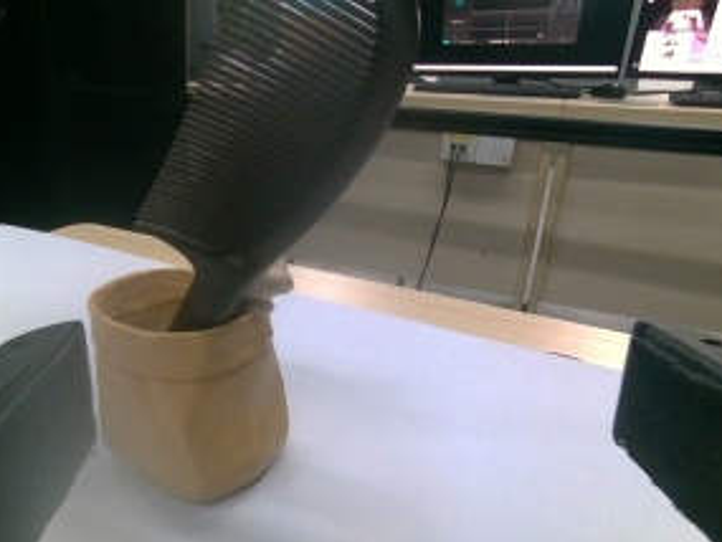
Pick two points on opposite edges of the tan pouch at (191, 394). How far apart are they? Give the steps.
Real size: about 10.5 cm
Edges: (180, 271), (201, 501)
Size in pixels = sqrt((201 - 180)^2 + (501 - 271)^2) = 231 px
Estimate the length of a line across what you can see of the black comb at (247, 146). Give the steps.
Real size: about 5.0 cm
Edges: (182, 120), (344, 185)
Size in pixels = sqrt((344 - 182)^2 + (185 - 120)^2) = 175 px
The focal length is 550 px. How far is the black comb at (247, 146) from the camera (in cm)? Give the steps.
Depth = focal length * real size / size in pixels = 550 * 5.0 / 175 = 15.7 cm
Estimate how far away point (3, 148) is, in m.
1.135
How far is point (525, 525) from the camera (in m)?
0.220
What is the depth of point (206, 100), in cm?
15.3
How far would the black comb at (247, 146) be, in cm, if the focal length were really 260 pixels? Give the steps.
Depth = focal length * real size / size in pixels = 260 * 5.0 / 175 = 7.4 cm
